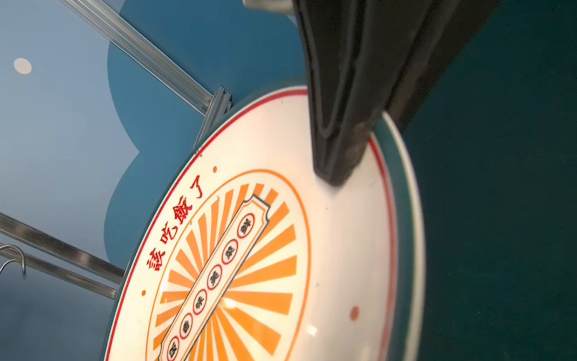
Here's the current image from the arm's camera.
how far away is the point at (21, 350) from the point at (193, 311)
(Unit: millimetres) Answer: 464
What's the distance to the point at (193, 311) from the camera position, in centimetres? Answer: 13.4
